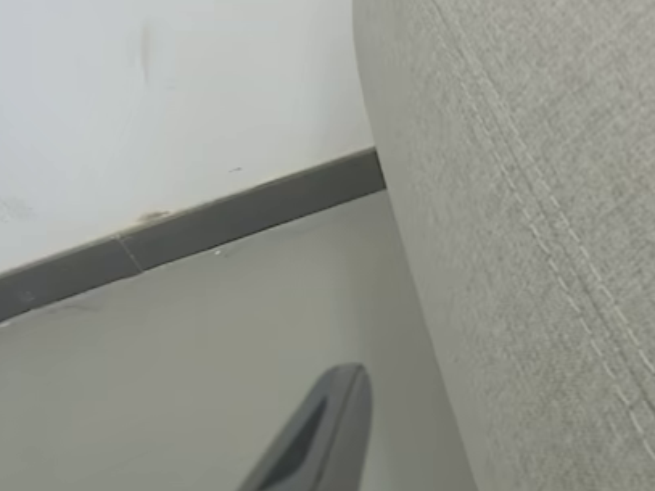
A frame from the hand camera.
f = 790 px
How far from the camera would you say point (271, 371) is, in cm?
65.6cm
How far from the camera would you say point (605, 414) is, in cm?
14.9cm
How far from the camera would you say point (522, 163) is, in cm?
20.1cm
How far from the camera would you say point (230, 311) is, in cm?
72.4cm
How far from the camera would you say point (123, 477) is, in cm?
62.6cm
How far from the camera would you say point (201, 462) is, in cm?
61.2cm
